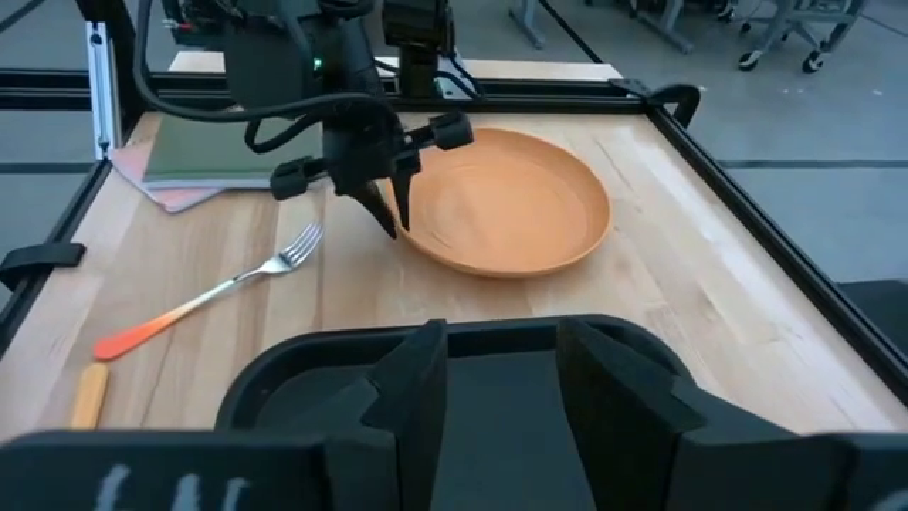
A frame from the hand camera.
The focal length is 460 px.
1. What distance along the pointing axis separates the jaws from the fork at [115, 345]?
205 mm
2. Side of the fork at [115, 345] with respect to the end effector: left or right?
Left
